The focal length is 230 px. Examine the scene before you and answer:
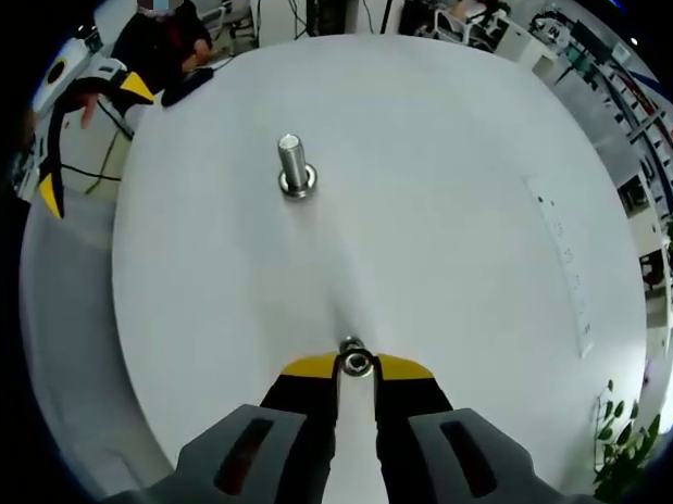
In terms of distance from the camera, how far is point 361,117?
0.820ft

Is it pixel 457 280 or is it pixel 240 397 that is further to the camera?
pixel 457 280

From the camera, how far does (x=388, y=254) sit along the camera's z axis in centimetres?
20.3

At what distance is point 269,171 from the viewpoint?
0.738 ft

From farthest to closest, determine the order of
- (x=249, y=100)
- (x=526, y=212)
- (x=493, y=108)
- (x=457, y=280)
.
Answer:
(x=493, y=108)
(x=249, y=100)
(x=526, y=212)
(x=457, y=280)

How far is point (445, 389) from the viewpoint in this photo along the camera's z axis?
169 mm

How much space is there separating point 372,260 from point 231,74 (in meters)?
0.400

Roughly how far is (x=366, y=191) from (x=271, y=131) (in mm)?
138

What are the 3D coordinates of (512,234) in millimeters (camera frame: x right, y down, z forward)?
(206, -22, 213)

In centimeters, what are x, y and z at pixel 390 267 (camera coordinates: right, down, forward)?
(4.8, 1.4, 20.0)

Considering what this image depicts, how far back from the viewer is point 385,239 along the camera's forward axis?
20.7 centimetres

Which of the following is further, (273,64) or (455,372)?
(273,64)

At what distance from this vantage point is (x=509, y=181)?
0.769ft

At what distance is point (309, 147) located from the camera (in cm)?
23.4

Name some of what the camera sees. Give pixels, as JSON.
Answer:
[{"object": "small silver ring", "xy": [353, 361]}]

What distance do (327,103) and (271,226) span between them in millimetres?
182

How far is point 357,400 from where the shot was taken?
168mm

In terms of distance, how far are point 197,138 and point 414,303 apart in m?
0.328
